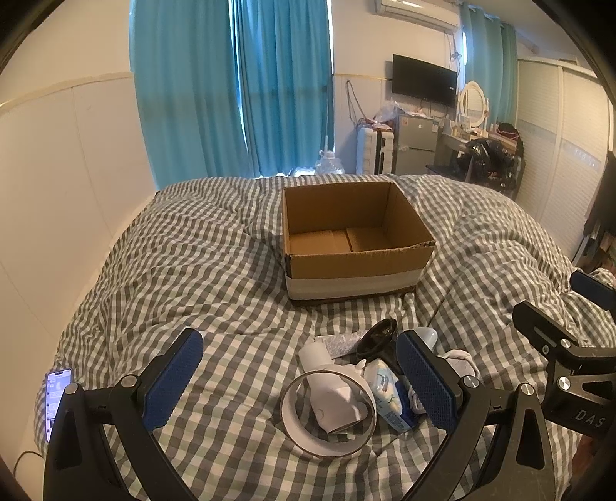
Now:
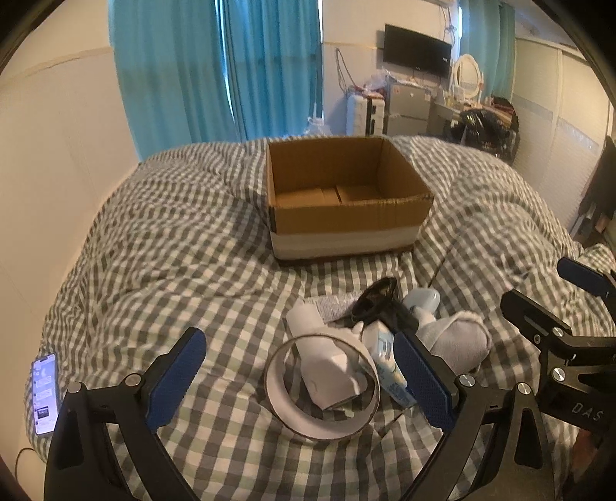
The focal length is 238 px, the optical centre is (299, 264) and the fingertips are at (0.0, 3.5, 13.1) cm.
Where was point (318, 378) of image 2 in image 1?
[325, 406]
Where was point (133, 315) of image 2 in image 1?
[162, 346]
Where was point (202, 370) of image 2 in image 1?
[226, 397]
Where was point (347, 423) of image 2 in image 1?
[349, 444]
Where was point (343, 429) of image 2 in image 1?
[345, 449]
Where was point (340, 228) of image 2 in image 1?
[349, 274]
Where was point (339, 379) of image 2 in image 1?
[343, 408]
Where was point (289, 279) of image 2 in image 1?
[301, 319]
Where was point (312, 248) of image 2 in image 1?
[323, 290]
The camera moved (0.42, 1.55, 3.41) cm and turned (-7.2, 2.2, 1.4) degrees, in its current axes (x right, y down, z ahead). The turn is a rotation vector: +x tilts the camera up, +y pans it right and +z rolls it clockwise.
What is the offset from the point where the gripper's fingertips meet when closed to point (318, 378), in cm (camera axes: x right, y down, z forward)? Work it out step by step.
In image 1: (325, 406)
Lens distortion: too large to triangulate
Depth ≈ 17.7 cm
Right of the camera ≈ 1.6 cm
Down from the camera ≈ 9.2 cm
Offset = (right, down, depth) - fingertips = (1.6, 9.2, 17.7) - (0.0, 3.5, 13.1) = (1.6, 5.7, 4.6) cm
Between the fingers? no
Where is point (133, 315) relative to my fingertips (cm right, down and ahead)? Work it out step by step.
In image 1: (162, 346)
Lens distortion: too large to triangulate
Depth ≈ 17.9 cm
Right of the camera ≈ -15.4 cm
Down from the camera ≈ 4.7 cm
Offset = (right, down, depth) - fingertips = (-15.4, 4.7, 17.9) - (0.0, 3.5, 13.1) = (-15.4, 1.2, 4.8) cm
Between the fingers? no
